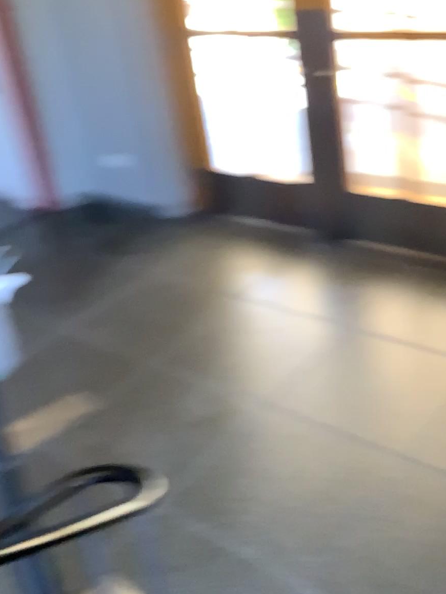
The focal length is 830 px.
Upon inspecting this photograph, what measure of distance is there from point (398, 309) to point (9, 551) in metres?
2.10

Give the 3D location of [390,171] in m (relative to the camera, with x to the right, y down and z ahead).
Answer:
(0.89, -0.67, 4.36)

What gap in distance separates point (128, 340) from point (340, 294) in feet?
3.64

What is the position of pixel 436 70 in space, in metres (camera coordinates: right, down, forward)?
(1.03, -1.09, 3.90)

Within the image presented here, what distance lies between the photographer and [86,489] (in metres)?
3.27

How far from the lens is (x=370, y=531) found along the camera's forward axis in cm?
286

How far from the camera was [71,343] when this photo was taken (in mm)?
4241

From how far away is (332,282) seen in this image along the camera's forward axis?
14.4 feet

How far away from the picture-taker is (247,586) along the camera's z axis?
276cm

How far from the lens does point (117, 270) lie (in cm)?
495

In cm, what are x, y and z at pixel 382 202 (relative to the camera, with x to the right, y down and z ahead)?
(87, -52, 448)

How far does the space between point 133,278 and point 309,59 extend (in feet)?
5.25

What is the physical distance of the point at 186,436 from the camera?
137 inches

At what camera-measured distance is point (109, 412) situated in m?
3.70

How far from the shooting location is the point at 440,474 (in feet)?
9.95

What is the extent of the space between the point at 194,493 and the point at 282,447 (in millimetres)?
396
